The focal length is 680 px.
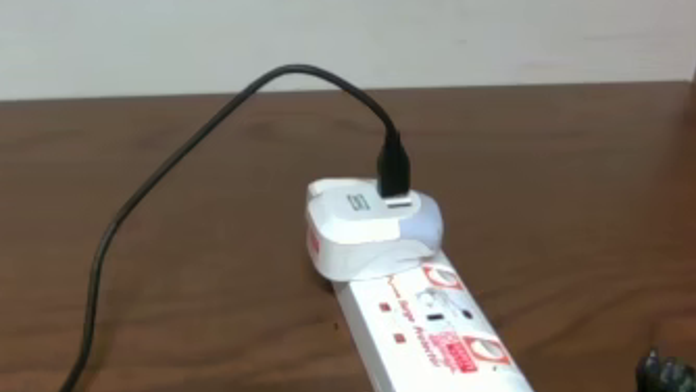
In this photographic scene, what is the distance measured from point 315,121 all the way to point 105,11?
19.8cm

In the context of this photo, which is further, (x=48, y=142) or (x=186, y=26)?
(x=186, y=26)

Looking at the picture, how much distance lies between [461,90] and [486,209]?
8.53 inches

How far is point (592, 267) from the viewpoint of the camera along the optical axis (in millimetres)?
429

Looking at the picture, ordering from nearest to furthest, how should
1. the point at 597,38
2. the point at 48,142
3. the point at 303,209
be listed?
the point at 303,209, the point at 48,142, the point at 597,38

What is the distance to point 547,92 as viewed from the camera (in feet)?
2.216

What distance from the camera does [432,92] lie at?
65.4cm

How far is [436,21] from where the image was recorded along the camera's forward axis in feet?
2.066

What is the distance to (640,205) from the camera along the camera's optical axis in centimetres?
50.0

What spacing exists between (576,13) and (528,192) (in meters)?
0.250

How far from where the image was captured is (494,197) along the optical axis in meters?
0.494

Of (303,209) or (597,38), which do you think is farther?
(597,38)

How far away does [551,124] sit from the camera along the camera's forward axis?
612mm

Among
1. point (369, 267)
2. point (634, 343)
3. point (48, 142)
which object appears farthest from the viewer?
point (48, 142)

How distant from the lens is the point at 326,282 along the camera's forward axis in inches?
15.30

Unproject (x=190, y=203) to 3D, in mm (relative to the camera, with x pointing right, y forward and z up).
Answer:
(-107, 449, -5)

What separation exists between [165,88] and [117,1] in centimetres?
8.7

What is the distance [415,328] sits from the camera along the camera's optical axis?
1.062 feet

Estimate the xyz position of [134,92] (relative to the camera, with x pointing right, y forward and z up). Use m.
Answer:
(-0.191, 0.586, 0.092)

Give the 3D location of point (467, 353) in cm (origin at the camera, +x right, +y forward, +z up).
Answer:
(5.4, 31.6, -7.2)

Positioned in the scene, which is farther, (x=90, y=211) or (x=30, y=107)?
(x=30, y=107)

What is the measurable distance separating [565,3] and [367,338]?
1.494 feet

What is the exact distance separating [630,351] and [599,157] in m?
0.230
